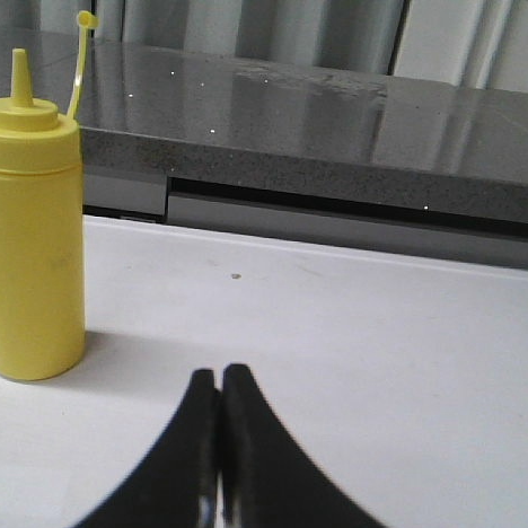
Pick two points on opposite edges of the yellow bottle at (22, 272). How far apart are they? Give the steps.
Actual span ≈ 18.5 cm
Edge pixels: (18, 379), (30, 76)
Span in pixels = sqrt((30 - 18)^2 + (379 - 76)^2) = 303 px
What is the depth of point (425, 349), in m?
0.440
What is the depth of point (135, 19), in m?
1.085
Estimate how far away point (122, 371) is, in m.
0.378
